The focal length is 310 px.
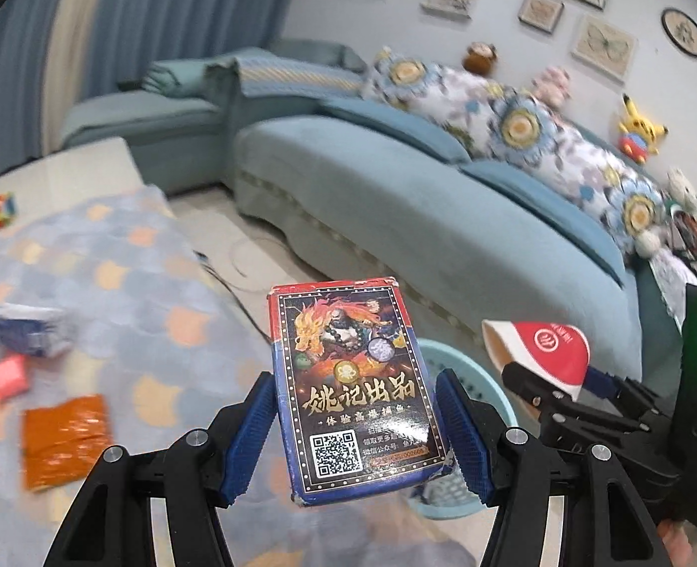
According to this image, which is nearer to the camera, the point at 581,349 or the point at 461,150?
the point at 581,349

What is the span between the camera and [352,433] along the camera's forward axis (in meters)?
0.10

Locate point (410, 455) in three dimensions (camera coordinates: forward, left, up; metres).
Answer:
(0.092, -0.021, -0.058)

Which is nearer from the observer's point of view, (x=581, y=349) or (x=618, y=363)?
(x=581, y=349)

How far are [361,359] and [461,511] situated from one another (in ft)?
0.95

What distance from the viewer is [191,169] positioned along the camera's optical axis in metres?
1.16

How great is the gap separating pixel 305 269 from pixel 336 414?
3.159 feet

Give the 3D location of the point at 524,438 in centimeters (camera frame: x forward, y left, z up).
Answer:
(6.6, -4.8, -4.1)

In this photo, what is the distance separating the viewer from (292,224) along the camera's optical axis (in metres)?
1.01

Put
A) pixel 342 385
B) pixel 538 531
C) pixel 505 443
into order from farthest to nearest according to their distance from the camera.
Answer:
pixel 342 385
pixel 505 443
pixel 538 531

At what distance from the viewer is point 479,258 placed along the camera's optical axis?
630 millimetres

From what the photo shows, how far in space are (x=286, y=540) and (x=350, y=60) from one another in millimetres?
2044

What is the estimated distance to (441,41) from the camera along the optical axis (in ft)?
3.93

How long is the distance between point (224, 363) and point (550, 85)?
1483 millimetres

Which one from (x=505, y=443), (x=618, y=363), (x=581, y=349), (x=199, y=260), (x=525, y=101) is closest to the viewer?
(x=505, y=443)

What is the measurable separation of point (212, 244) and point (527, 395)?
1.08 m

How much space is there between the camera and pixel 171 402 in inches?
8.64

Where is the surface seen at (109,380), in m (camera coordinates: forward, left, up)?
(0.211, 0.222, -0.085)

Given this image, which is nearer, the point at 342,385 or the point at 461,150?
the point at 342,385

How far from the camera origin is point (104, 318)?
0.26m

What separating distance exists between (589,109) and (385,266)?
119.3cm

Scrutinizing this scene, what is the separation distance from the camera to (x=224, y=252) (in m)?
1.02

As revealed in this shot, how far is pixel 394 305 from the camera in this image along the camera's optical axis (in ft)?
0.43
